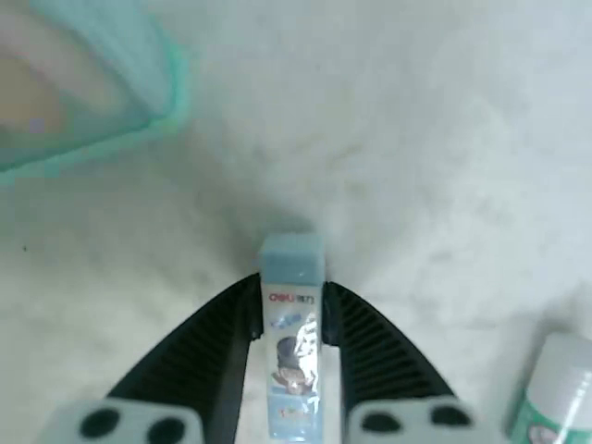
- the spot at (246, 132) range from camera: 12.6 cm.
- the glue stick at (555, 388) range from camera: 15.4 cm.
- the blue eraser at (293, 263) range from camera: 11.9 cm.
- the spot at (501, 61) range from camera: 12.0 cm.
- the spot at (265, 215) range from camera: 13.7 cm.
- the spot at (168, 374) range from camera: 8.8 cm.
